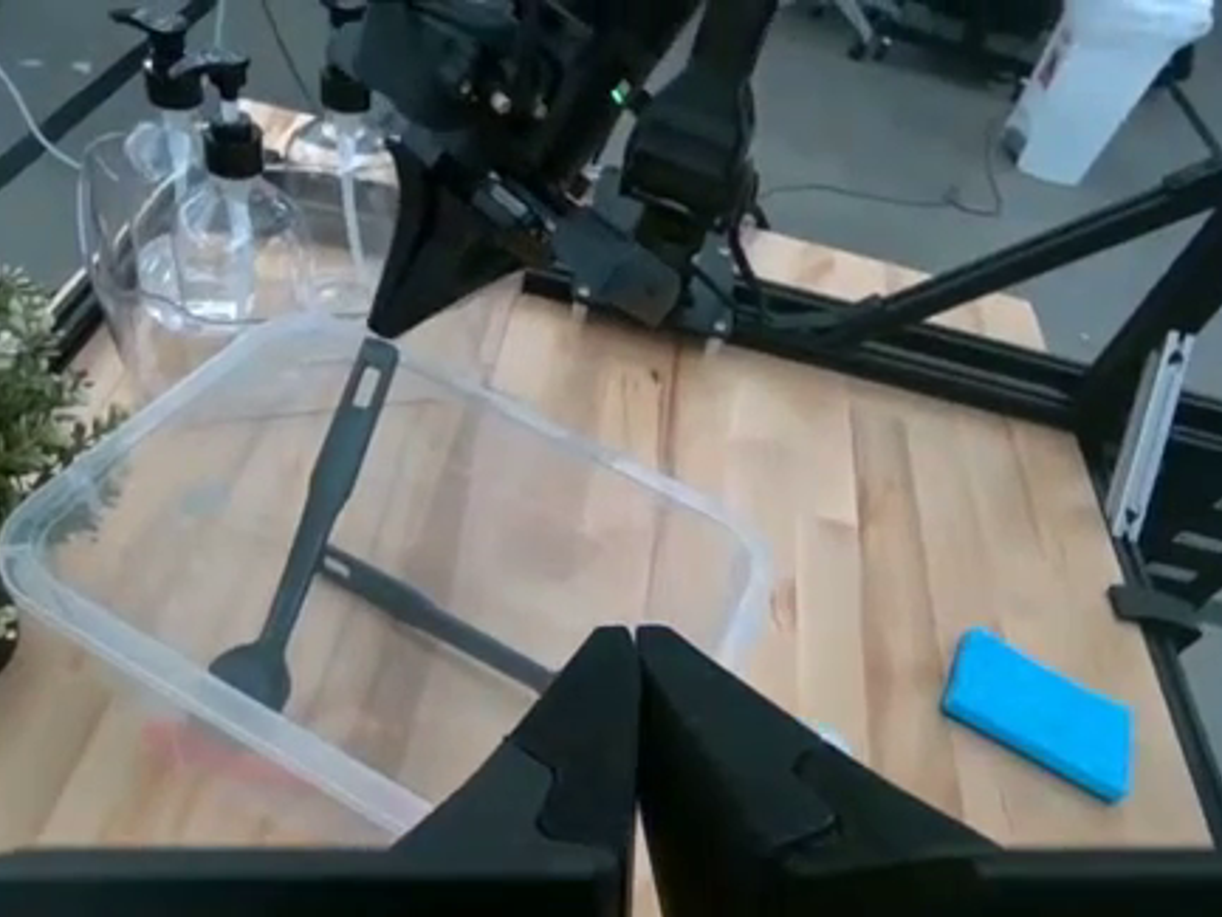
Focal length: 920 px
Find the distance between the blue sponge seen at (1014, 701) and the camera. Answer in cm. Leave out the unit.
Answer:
52.5
